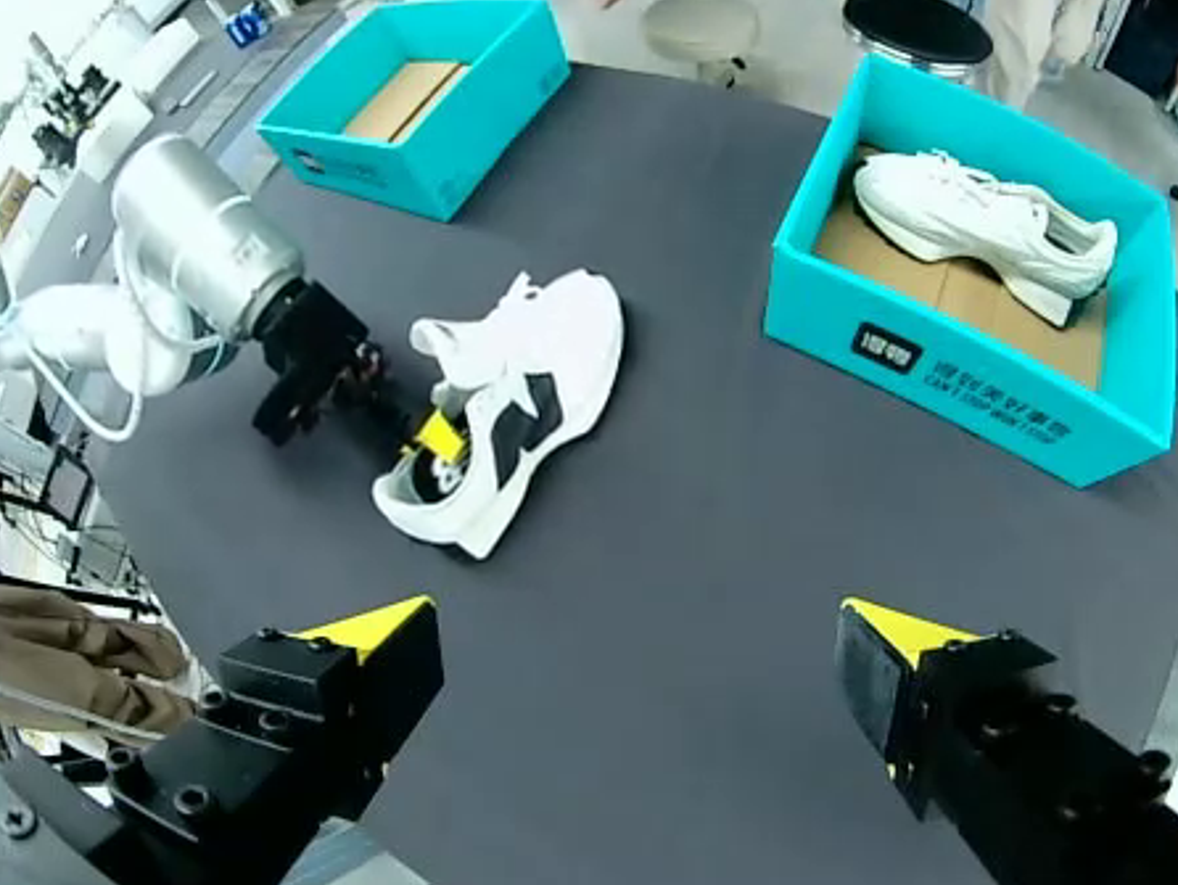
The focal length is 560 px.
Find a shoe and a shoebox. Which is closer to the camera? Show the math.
Shoe: pixel (526, 384), depth ≈ 46.2 cm
Shoebox: pixel (1078, 397), depth ≈ 32.1 cm
Comparison: 32.1 < 46.2
Closer: shoebox
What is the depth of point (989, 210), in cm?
42.7
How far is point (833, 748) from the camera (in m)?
0.388
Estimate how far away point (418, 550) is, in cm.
50.0
